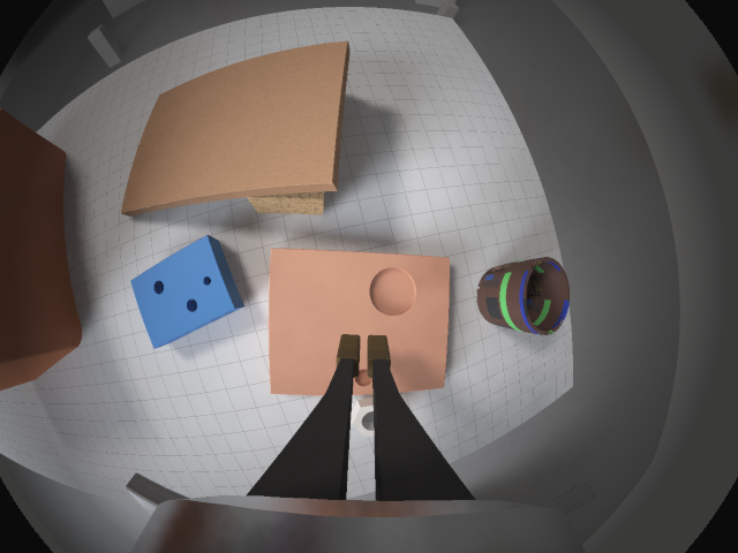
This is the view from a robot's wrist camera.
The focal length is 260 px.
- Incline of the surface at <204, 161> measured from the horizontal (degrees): 15 degrees
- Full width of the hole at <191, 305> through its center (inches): 0.3 inches
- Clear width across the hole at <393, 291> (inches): 1.3 inches
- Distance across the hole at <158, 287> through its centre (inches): 0.4 inches
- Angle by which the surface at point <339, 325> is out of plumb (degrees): 90 degrees
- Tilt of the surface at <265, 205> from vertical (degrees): 0 degrees
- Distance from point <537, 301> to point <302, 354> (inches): 7.2 inches
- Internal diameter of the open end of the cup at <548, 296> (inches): 1.9 inches
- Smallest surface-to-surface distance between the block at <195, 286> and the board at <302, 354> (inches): 0.8 inches
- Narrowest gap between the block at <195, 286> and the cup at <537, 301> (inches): 6.8 inches
